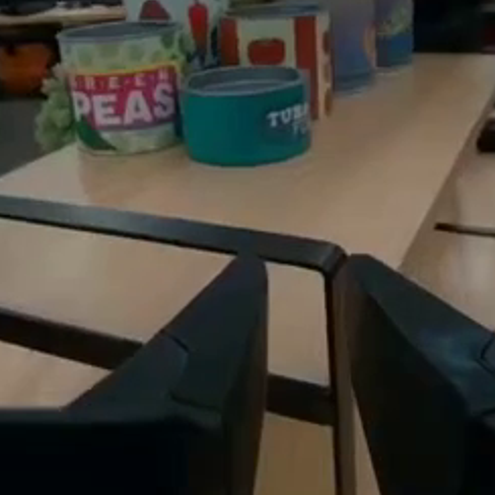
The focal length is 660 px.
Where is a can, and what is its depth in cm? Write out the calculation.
Pixel: (124, 57)
Opposite edges: (69, 88), (177, 88)
Apparent size = 177 - 69 = 108 px
Real size: about 5.2 cm
Depth = focal length * real size / apparent size = 660 * 5.2 / 108 = 31.8 cm
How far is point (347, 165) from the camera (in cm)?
28.6
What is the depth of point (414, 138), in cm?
31.4
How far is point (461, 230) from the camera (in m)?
0.547
